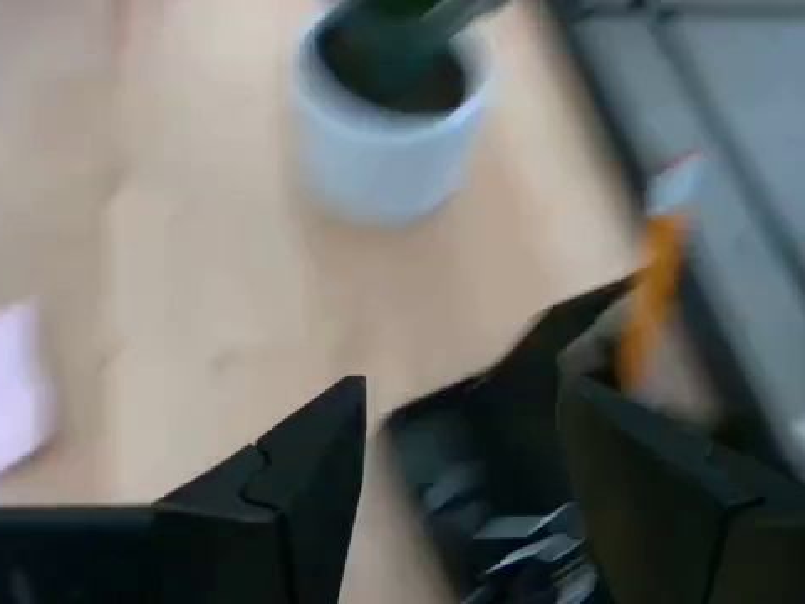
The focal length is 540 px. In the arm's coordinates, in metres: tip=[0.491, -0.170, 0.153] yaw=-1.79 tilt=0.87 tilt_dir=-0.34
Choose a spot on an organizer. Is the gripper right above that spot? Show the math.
Organizer: pixel (498, 487)
Spot straight below the gripper: (382, 509)
Error right in the image ≈ 0.048 m
Error up in the image ≈ 0.007 m
Image right, in the arm's axes = (cos(yaw), sin(yaw)) = (cos(-1.79), sin(-1.79)) = (-0.217, -0.976)
Image up, in the arm's axes = (-sin(yaw), cos(yaw)) = (0.976, -0.217)
Move = error right * image right + error up * image up = 0.048 * (-0.217, -0.976) + 0.007 * (0.976, -0.217) = (-0.004, -0.048) m
Goal = tip + move = (0.491, -0.170) + (-0.004, -0.048) = (0.487, -0.218) m
Distance to move = sqrt((-0.004)^2 + (-0.048)^2) = 0.048 m
Lined up (within 0.02 m)? 0.048 >= 0.02, so no
